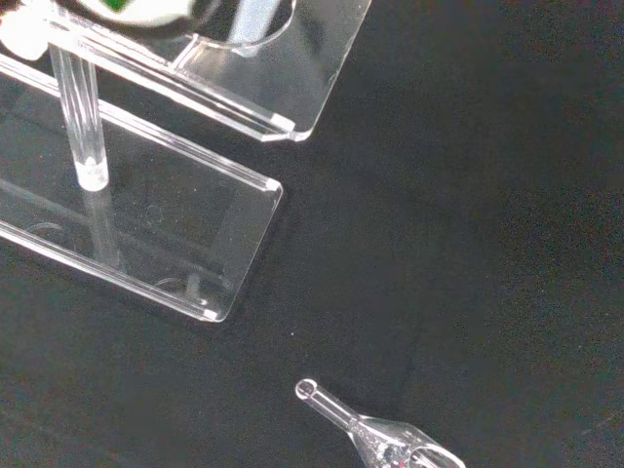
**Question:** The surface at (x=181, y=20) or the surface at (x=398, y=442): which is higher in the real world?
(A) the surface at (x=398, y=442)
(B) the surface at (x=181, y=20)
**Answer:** (B) the surface at (x=181, y=20)

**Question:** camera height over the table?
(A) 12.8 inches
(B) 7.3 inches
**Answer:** (A) 12.8 inches

